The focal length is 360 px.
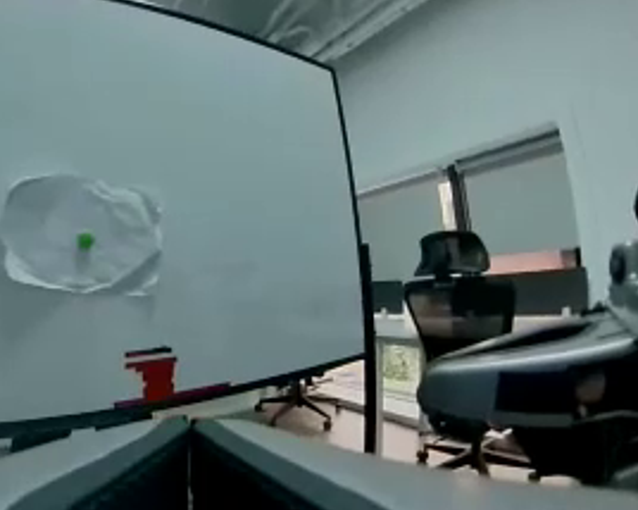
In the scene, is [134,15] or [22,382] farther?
[134,15]

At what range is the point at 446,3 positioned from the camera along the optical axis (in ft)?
8.049

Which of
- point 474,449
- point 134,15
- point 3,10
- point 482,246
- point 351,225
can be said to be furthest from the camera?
point 474,449

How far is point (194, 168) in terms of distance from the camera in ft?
2.340

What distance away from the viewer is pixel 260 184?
84.3 cm

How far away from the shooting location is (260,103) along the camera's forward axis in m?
0.878

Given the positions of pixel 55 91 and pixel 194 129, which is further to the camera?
pixel 194 129

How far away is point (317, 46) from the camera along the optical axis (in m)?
2.868

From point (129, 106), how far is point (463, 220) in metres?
2.370

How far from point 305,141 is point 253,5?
2.691 metres

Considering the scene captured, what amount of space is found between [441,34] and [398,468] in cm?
308.8

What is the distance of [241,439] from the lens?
94mm

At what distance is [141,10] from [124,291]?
2.129ft

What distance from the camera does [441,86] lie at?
2575 millimetres

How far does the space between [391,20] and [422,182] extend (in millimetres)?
1231

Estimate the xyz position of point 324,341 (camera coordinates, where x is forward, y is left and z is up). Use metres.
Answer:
(0.949, -0.020, -0.224)

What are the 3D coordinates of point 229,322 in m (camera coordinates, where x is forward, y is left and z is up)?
(0.741, 0.183, -0.146)

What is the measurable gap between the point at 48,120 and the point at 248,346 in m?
0.622

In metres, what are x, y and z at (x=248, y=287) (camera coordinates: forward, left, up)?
(0.785, 0.151, -0.072)

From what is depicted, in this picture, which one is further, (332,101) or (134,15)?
(332,101)

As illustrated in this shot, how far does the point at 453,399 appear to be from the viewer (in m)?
0.174

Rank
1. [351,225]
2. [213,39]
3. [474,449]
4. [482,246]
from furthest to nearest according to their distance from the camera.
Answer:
1. [474,449]
2. [482,246]
3. [351,225]
4. [213,39]

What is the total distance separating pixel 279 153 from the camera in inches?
35.48
